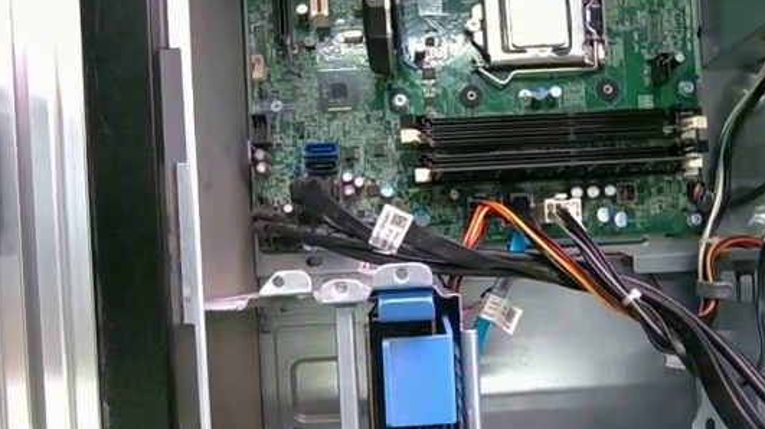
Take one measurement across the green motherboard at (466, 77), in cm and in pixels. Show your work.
True size ~ 24.3 cm
Endpoints: (251, 77), (695, 77)
Size in the image = 695 - 251 = 444 px
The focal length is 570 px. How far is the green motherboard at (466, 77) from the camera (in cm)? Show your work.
Depth = focal length * true size / size in the image = 570 * 24.3 / 444 = 31.2 cm
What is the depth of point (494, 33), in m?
0.307
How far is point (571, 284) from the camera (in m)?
0.262
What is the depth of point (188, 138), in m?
0.157
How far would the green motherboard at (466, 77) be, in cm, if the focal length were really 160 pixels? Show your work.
Depth = focal length * true size / size in the image = 160 * 24.3 / 444 = 8.8 cm
